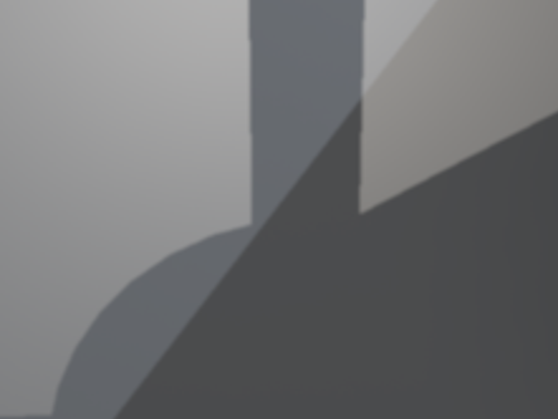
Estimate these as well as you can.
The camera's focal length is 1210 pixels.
- point [248, 331] distance from viewpoint: 8.3 inches
- point [256, 225] / point [16, 213] distance: 1.6 inches
- depth of point [225, 29]: 7.6 inches
- range to point [256, 225]: 8.0 inches
- point [16, 213] camera depth: 8.0 inches
- point [248, 331] ↔ point [225, 29] distance: 2.1 inches
